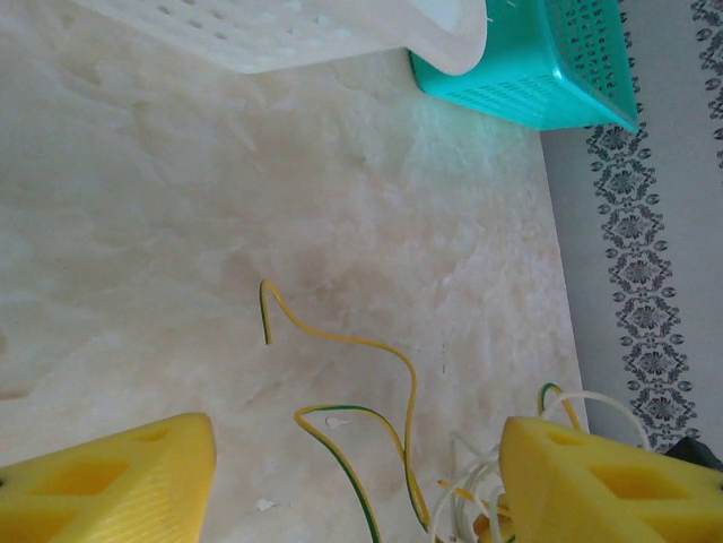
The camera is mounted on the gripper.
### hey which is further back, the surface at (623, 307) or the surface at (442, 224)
Depth comparison of the surface at (623, 307) and the surface at (442, 224): the farther is the surface at (623, 307).

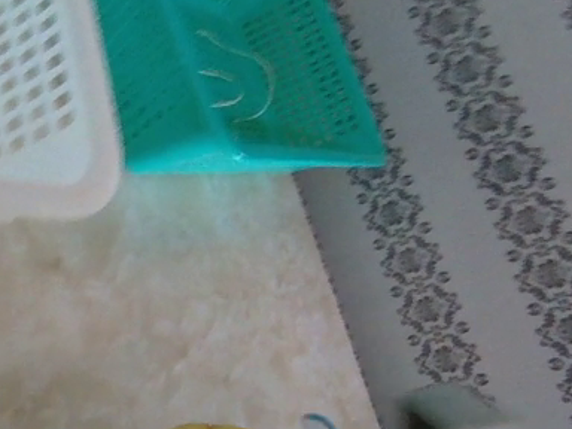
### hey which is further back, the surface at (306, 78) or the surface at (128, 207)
Depth comparison of the surface at (306, 78) and the surface at (128, 207): the farther is the surface at (306, 78).

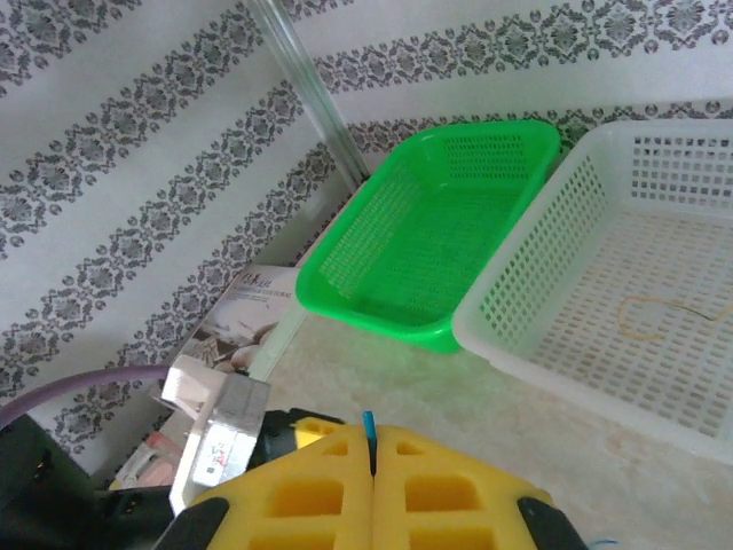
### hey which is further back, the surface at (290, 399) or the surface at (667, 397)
Depth comparison of the surface at (290, 399) and the surface at (667, 397): the farther is the surface at (290, 399).

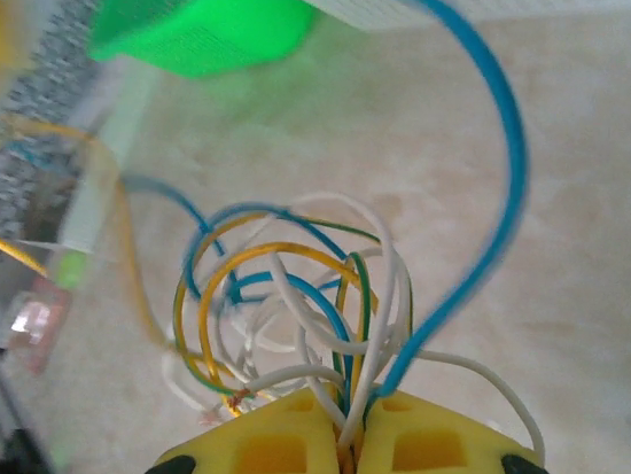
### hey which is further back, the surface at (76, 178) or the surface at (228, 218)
Depth comparison of the surface at (76, 178) and the surface at (228, 218): the farther is the surface at (76, 178).

